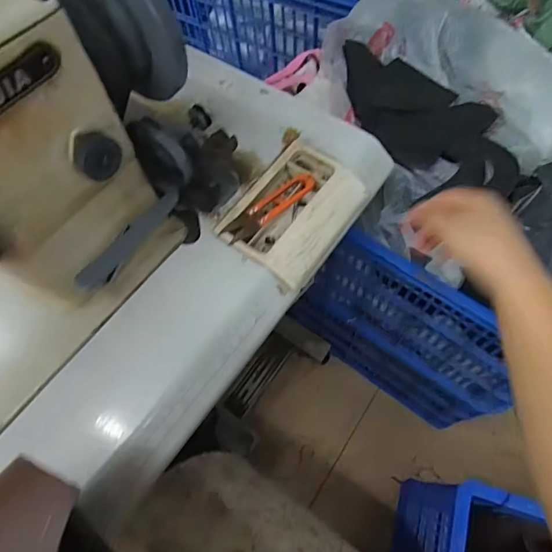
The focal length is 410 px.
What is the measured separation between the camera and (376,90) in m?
0.662

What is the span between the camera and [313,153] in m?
0.458

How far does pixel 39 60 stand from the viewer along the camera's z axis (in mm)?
250

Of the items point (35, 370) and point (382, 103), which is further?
point (382, 103)

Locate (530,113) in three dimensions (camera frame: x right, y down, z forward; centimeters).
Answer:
(35.0, -22.4, 56.7)

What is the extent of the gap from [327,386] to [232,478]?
58.3cm

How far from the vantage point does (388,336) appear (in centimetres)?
77.9

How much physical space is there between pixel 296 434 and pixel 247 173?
28.51 inches

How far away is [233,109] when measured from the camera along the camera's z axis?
0.503 m

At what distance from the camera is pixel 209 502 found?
454mm

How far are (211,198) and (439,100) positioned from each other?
0.422 m

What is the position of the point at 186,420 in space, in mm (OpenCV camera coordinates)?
(-79, 129, 368)

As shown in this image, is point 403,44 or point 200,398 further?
point 403,44

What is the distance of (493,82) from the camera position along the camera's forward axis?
602 millimetres

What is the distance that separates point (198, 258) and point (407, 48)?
492 millimetres

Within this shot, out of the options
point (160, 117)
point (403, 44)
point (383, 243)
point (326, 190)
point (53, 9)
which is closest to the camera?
point (53, 9)

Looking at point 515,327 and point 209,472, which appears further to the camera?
point 209,472

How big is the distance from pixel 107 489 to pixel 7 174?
25.1 centimetres

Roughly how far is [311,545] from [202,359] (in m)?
0.245

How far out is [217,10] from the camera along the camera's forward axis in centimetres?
111.1

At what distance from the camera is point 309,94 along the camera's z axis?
583 mm

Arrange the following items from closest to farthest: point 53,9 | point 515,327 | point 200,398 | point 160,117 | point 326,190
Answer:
point 53,9 < point 515,327 < point 200,398 < point 326,190 < point 160,117

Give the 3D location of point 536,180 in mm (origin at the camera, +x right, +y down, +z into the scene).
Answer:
(326, -119, 515)
